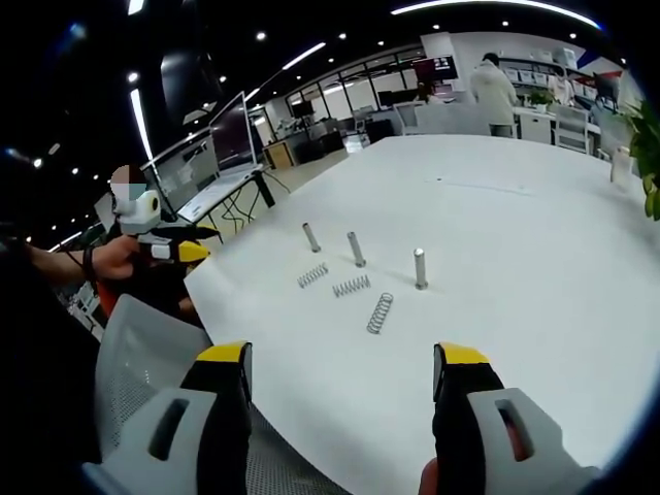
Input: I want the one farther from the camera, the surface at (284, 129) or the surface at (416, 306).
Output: surface at (284, 129)
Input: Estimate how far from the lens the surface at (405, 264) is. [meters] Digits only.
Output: 0.31
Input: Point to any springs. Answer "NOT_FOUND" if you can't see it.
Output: (380, 310)
